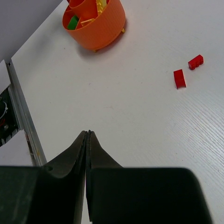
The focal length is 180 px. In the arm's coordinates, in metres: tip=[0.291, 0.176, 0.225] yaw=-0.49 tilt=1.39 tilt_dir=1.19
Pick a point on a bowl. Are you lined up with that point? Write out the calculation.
Bowl: pixel (102, 30)
Going straight down, the gripper lands at: (154, 173)
Offset right in the picture: about -0.058 m
Offset up in the picture: about 0.319 m
Picture right, in the arm's axes = (cos(yaw), sin(yaw)) = (cos(-0.49), sin(-0.49)) = (0.882, -0.471)
Picture up, in the arm's axes = (-sin(yaw), cos(yaw)) = (0.471, 0.882)
Move = offset right * picture right + offset up * picture up = -0.058 * (0.882, -0.471) + 0.319 * (0.471, 0.882) = (0.099, 0.309) m
New position = tip + move = (0.291, 0.176) + (0.099, 0.309) = (0.390, 0.485) m
Distance to move = sqrt(0.099^2 + 0.309^2) = 0.324 m
Lined up (within 0.02 m)? 0.324 >= 0.02, so no
